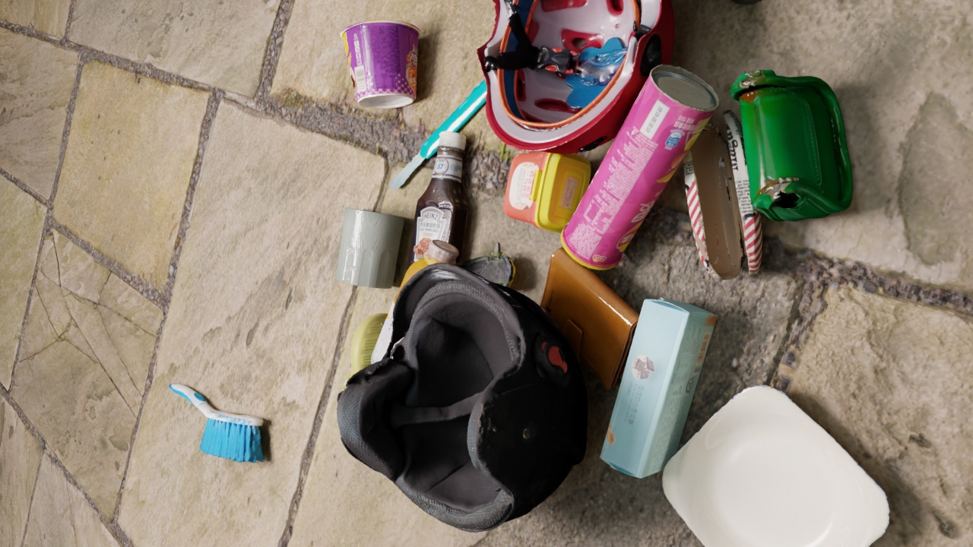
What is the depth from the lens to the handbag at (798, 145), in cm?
62.2
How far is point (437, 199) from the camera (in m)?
0.902
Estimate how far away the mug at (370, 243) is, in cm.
99.3
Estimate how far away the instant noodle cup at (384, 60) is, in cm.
97.5
